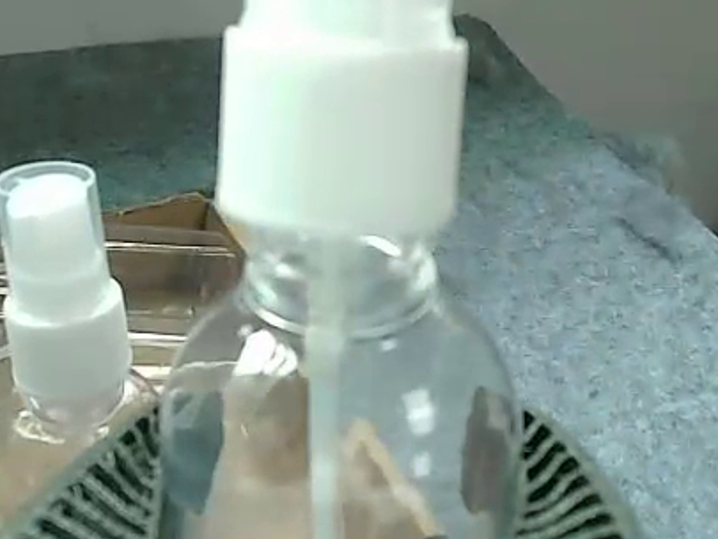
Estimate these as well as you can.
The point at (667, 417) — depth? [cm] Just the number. 33.5
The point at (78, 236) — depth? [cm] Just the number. 14.2
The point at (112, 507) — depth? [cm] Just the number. 9.6
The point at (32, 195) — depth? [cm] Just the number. 13.9
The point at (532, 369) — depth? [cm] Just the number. 33.7
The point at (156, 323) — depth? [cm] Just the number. 27.9
